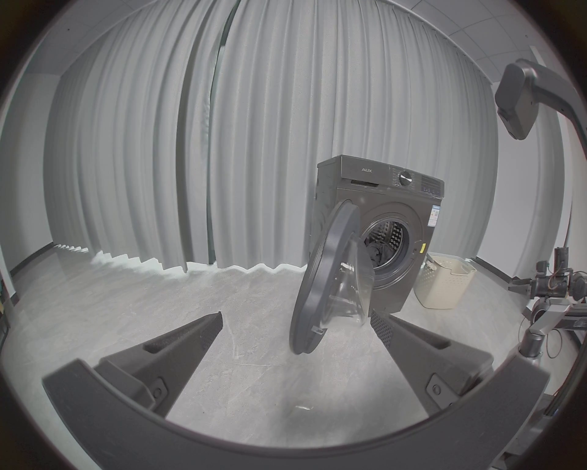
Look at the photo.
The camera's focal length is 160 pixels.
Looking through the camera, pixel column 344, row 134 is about 99.4 centimeters away.
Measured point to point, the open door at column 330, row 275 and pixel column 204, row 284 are 108.1 centimeters apart.
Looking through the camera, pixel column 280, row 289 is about 108.4 centimeters away.
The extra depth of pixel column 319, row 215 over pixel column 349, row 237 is 47.9 centimeters.
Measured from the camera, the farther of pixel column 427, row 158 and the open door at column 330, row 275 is pixel column 427, row 158.
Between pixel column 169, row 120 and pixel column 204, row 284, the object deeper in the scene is pixel column 204, row 284.
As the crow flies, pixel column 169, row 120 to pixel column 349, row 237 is 120.2 centimeters.
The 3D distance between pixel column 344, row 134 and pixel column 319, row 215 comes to 68.3 centimeters.
